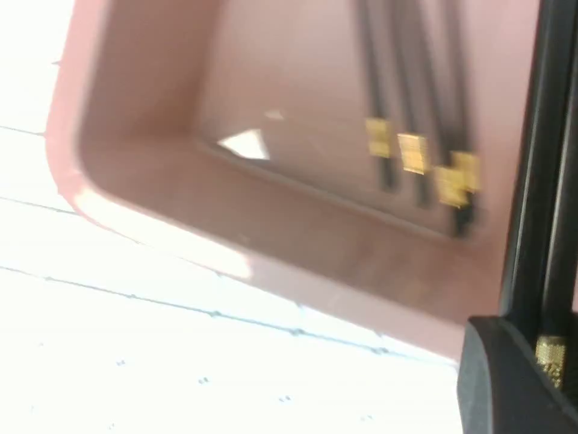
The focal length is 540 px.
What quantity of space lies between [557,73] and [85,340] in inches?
11.47

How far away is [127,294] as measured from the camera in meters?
0.32

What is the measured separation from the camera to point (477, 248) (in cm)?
28.8

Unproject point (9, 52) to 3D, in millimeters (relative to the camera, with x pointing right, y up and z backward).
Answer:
(-155, 91, -315)

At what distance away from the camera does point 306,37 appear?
0.959 feet

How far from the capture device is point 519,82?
281mm

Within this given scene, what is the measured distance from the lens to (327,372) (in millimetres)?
306

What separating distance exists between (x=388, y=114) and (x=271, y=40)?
2.93 inches

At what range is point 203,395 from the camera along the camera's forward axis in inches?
12.46

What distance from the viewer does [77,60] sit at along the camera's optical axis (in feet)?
0.70

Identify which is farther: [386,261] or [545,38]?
[386,261]

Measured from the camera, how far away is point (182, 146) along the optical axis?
29.1cm

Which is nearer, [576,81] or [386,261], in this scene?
[576,81]

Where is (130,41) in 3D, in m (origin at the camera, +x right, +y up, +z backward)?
(-0.063, 0.070, -0.222)

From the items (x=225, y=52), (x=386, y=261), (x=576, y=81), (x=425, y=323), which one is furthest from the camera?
(x=225, y=52)

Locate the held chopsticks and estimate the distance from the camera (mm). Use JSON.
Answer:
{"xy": [546, 181], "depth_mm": 115}

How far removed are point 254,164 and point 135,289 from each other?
9.9 centimetres

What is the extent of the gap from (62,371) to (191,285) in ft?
0.31
